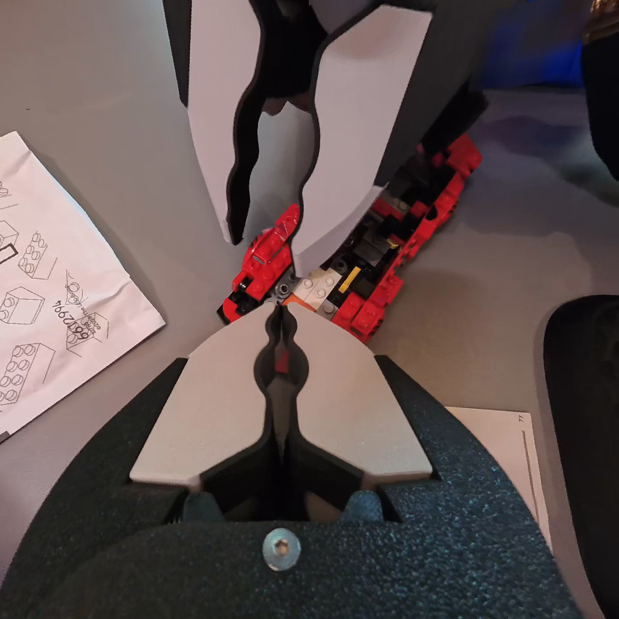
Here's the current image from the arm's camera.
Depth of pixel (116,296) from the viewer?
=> about 14.3 cm
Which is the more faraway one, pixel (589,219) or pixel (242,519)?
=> pixel (589,219)
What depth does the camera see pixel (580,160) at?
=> about 26.9 cm
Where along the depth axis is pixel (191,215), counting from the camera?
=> about 17.4 cm
